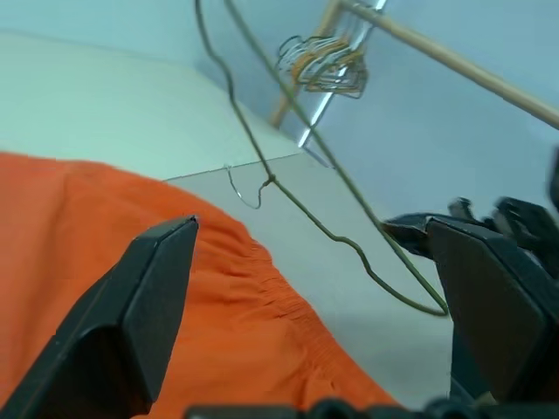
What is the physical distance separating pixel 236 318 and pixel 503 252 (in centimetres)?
23.3

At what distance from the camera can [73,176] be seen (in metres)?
0.30

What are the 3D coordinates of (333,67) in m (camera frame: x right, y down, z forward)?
(0.107, -0.285, 0.703)

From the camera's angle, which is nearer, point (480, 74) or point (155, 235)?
point (155, 235)

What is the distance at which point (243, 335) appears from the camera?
26.6cm

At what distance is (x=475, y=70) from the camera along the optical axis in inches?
26.16

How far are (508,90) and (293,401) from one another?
668 millimetres

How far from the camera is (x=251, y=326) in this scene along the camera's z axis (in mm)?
278

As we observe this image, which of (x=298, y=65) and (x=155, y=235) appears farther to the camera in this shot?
(x=298, y=65)

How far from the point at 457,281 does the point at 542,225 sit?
0.16 meters

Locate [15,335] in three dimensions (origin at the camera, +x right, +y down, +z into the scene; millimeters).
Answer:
(-149, 72, 193)

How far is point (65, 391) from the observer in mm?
56

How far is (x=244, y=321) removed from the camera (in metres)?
0.28

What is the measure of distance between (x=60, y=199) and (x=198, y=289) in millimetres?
131

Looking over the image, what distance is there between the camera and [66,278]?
0.24 metres

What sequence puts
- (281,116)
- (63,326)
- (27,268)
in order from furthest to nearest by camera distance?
(281,116) > (27,268) > (63,326)

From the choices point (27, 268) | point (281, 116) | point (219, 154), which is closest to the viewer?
point (27, 268)

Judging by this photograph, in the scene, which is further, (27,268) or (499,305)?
(27,268)

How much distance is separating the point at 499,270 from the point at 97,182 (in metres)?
0.31

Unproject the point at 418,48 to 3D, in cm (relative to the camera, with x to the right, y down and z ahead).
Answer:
(28.7, -33.3, 71.9)

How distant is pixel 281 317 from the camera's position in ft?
0.99

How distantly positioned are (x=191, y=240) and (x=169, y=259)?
2.1 centimetres

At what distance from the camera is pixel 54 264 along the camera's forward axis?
0.780ft
